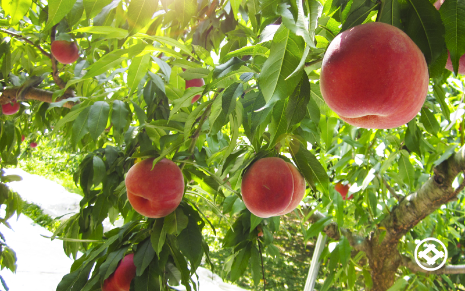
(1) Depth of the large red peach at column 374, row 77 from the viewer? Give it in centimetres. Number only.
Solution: 26.5
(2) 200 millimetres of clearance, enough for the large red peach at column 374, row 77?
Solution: Yep
